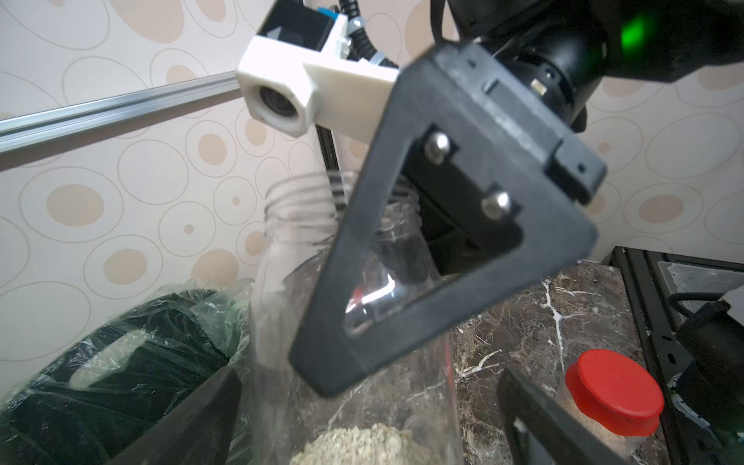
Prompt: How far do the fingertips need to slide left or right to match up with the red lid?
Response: 0.239 meters right.

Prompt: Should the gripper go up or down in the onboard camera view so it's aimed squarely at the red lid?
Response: Down.

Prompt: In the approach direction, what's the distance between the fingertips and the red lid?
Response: Approximately 0.095 meters.

